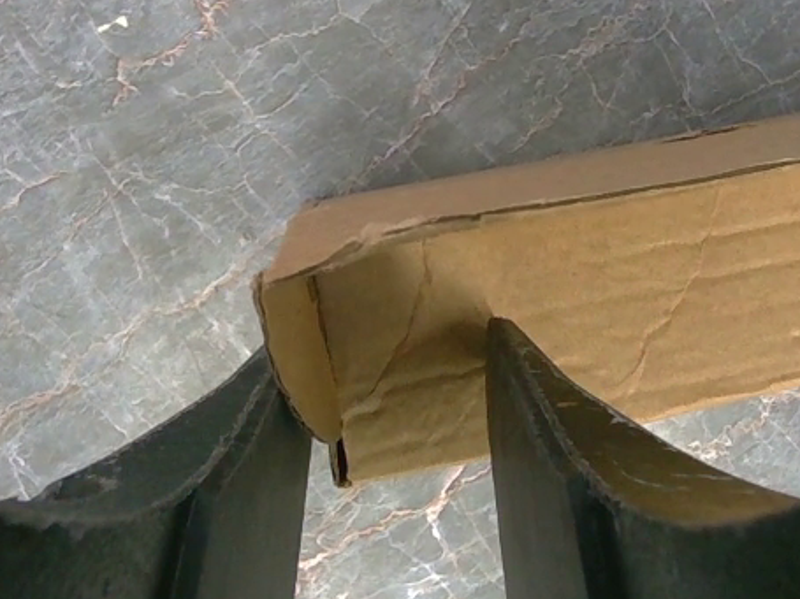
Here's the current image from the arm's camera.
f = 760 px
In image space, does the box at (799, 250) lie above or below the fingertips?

above

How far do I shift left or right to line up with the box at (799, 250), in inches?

right: 3.2

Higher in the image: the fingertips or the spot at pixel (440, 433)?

the fingertips

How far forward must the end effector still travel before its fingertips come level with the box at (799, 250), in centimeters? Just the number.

1.5

